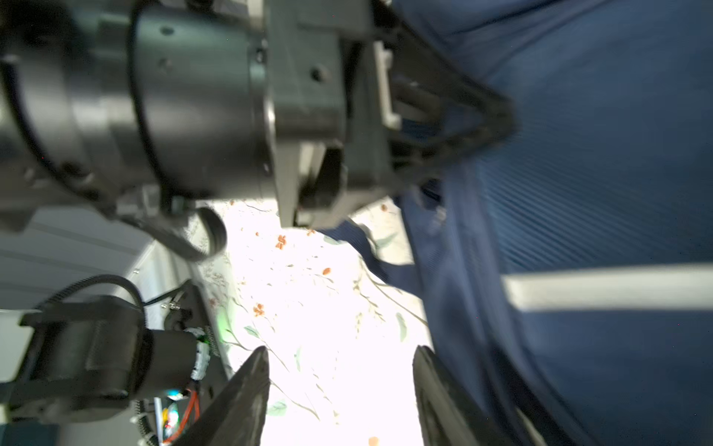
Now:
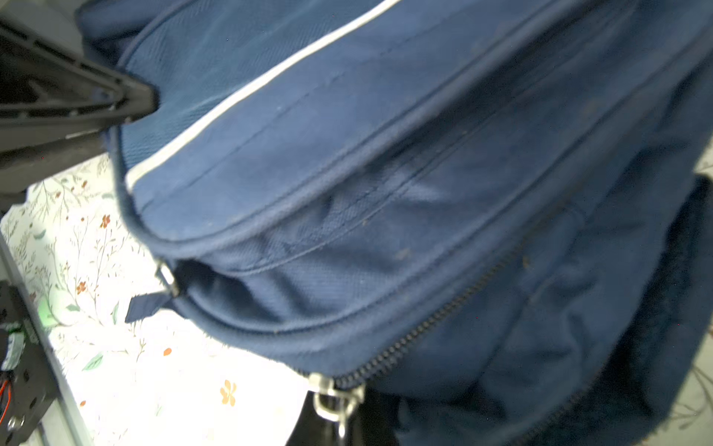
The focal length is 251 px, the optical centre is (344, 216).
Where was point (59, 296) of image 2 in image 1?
[237, 312]
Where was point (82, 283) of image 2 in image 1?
[260, 306]
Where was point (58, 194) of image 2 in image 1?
[232, 203]
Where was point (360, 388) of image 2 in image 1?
moved
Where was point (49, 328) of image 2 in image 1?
[228, 344]
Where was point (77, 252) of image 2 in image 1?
[252, 268]
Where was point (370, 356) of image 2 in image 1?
moved
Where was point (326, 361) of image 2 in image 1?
moved
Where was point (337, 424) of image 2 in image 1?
moved
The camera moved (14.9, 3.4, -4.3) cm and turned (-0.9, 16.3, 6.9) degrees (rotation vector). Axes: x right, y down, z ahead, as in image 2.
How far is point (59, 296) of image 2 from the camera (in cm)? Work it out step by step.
In image 1: (237, 312)
Lens distortion: small
With the camera's turn undone = (237, 312) rotated by (0.9, -16.3, -6.9) degrees = (155, 343)
Disparity in x = 155 - 59 = 96 px
Pixels from centre = 155 - 344 = -189 px
Depth = (focal length * move right - pixels from centre * move ahead) / disparity = (251 * 14.9 - (-189) * (-4.3)) / 96 = (3739.9 - 812.7) / 96 = 2927.2 / 96 = 30.5 cm
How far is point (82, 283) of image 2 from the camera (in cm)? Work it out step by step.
In image 1: (260, 306)
Lens distortion: small
With the camera's turn undone = (260, 306) rotated by (0.9, -16.3, -6.9) degrees = (184, 330)
Disparity in x = 184 - 82 = 102 px
Pixels from centre = 184 - 344 = -160 px
Depth = (focal length * move right - pixels from centre * move ahead) / disparity = (251 * 14.9 - (-160) * (-4.3)) / 102 = (3739.9 - 688) / 102 = 3051.9 / 102 = 29.9 cm
